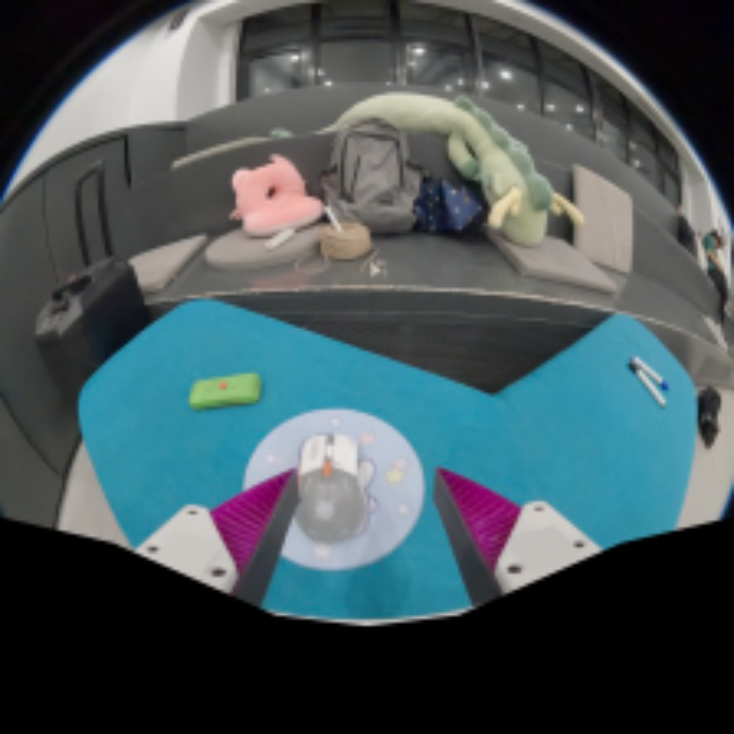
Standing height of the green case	2 cm
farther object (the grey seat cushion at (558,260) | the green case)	the grey seat cushion
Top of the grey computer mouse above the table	5 cm
